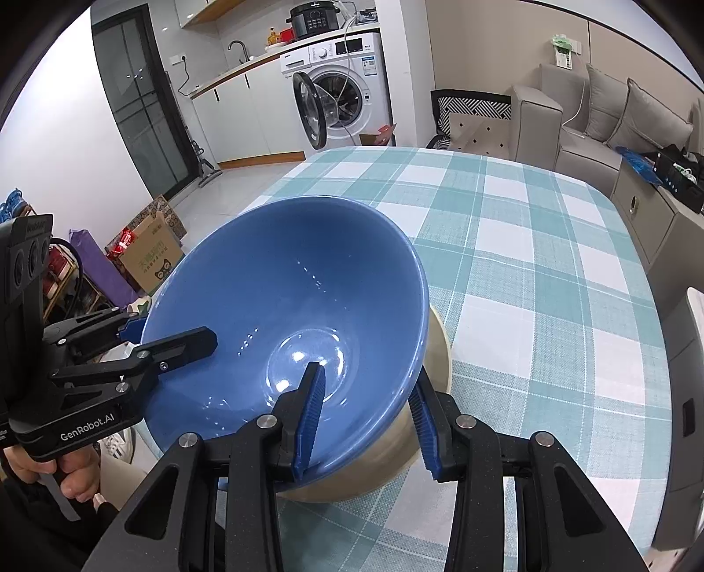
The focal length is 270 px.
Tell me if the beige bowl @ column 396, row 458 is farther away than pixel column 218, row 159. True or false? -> False.
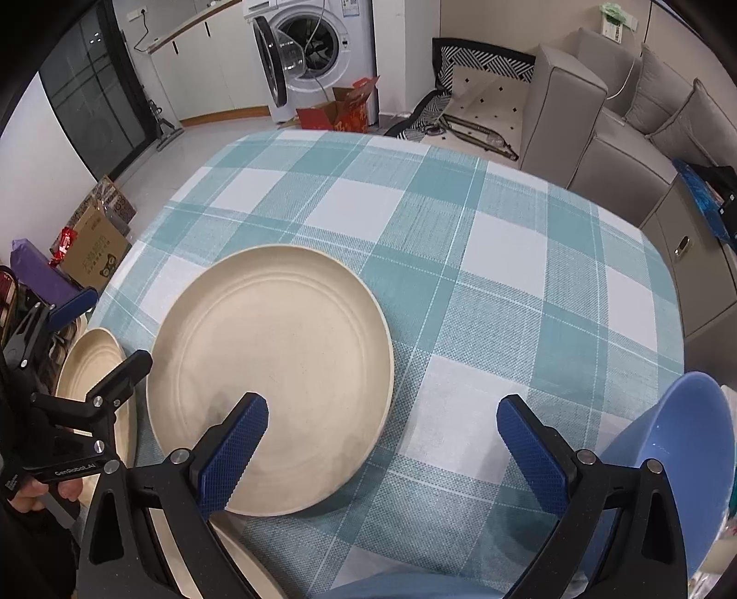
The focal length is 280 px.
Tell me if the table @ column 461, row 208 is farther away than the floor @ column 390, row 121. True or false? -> False.
